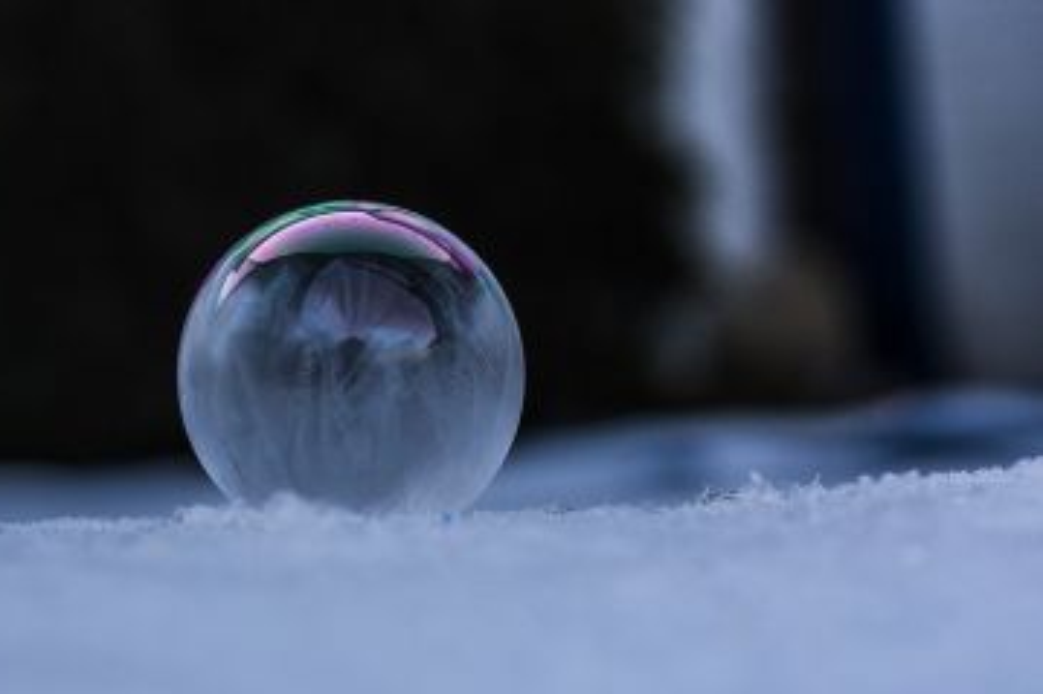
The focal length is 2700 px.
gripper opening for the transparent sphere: 4 centimeters
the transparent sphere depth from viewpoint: 35 centimeters
